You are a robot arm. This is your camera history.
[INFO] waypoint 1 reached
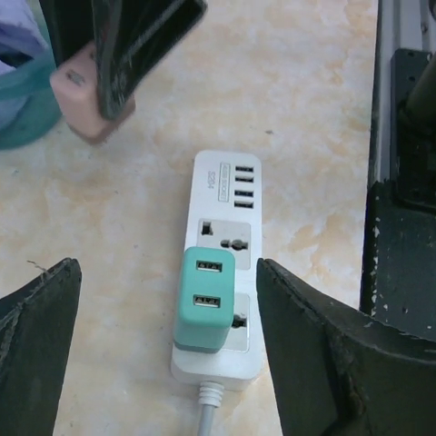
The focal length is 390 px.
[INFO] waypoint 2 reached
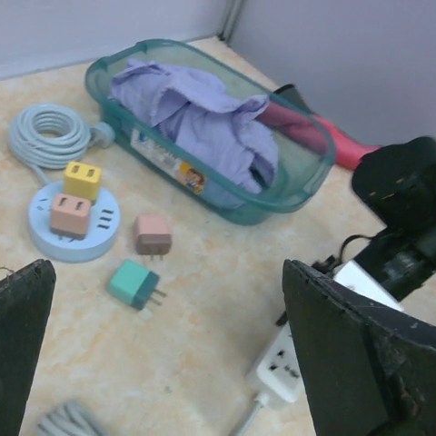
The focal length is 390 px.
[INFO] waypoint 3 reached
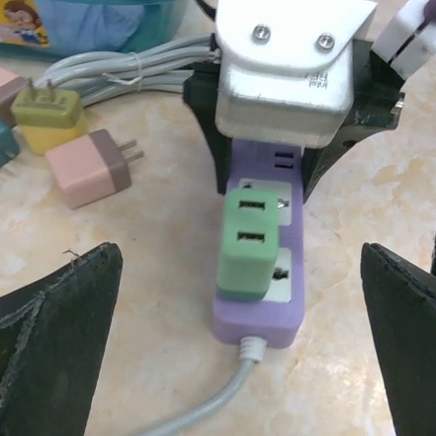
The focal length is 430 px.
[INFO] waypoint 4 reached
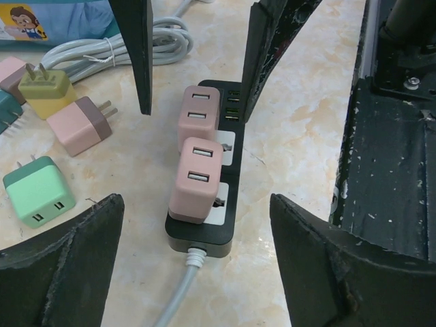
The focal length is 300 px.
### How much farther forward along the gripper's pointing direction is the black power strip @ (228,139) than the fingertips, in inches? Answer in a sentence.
For the fingertips to be even with the black power strip @ (228,139), the arm must advance 3.6 inches.

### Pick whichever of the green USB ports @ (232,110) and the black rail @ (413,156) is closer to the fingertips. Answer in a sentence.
Comparing distances from the fingertips to the green USB ports @ (232,110) and to the black rail @ (413,156), the shorter one belongs to the green USB ports.

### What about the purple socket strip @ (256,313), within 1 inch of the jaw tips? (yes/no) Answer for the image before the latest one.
no

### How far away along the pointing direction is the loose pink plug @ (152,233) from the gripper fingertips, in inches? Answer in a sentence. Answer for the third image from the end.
The gripper's remaining advance to be level with the loose pink plug @ (152,233) is 8.4 inches.

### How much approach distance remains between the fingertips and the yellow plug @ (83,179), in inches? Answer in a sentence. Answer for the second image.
The forward offset of the yellow plug @ (83,179) from the gripper's fingertips along the gripper's axis is 9.5 inches.

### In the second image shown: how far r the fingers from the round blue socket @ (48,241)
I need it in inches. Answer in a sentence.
Measured from the fingertips, the round blue socket @ (48,241) is 12.6 inches away.

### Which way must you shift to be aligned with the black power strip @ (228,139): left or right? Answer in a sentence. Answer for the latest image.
Measured against the claw, the black power strip @ (228,139) lies right.

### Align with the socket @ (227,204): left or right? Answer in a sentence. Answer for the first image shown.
To reach the socket @ (227,204), the hand has to go right.

